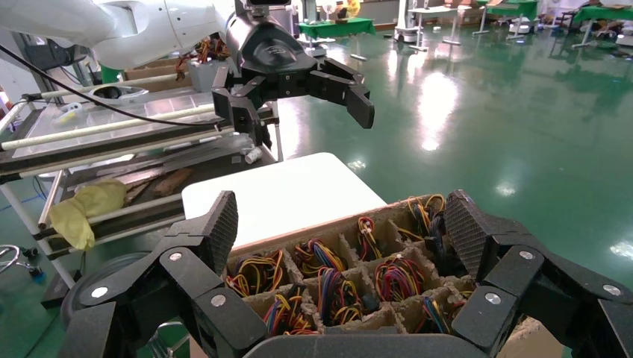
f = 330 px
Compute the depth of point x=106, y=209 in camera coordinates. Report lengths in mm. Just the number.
1382
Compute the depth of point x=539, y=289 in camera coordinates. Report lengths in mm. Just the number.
93
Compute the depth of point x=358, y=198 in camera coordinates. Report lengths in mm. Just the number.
982
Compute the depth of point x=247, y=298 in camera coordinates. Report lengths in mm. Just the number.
411
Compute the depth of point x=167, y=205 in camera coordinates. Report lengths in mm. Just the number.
1462
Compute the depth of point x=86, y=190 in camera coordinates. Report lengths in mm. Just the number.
1349
